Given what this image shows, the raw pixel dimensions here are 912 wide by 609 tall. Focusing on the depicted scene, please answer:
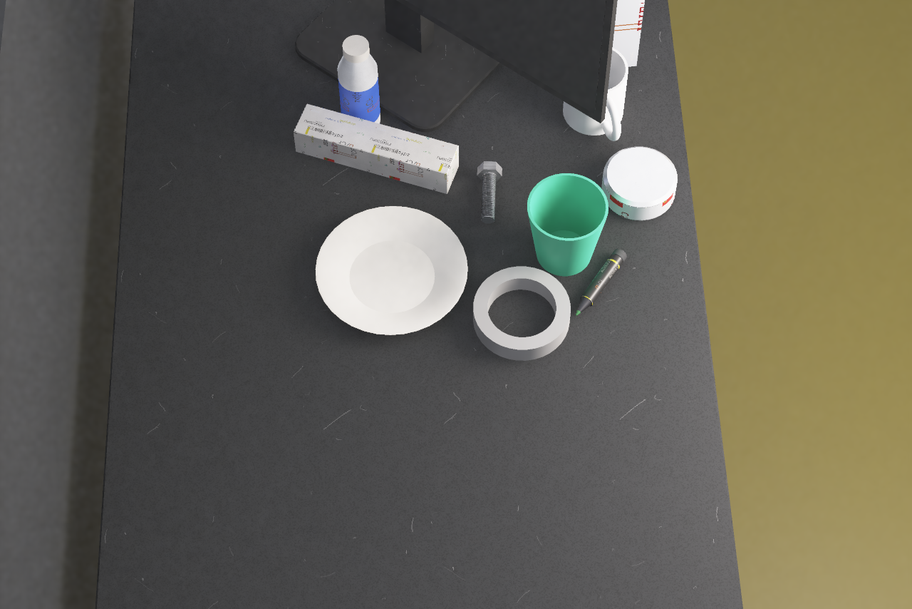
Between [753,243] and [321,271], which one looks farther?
[753,243]

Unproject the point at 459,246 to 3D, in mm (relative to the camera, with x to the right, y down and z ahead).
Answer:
(4, -65, 2144)

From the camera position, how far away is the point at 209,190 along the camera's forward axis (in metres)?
2.21

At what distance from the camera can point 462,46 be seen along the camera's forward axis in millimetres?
2304

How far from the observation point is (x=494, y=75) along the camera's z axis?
7.523 ft

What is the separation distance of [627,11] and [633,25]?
0.03 metres

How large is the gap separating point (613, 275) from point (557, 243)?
9.9 centimetres

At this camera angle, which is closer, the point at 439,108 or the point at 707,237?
the point at 439,108

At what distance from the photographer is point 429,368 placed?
208.4cm

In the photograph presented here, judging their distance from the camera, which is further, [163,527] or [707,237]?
[707,237]

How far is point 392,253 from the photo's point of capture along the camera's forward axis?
2157mm

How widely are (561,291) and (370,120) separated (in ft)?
1.05

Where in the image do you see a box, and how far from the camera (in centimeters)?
(376, 148), 218.7 centimeters

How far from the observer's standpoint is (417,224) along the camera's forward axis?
216.6 cm

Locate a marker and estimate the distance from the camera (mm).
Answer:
[601, 279], 2124 mm

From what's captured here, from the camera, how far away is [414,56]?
7.532ft

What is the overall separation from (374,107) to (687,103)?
3.600 feet

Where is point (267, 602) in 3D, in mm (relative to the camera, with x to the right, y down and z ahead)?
(-192, 304, 1943)

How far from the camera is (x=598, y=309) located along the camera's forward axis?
2.12 meters
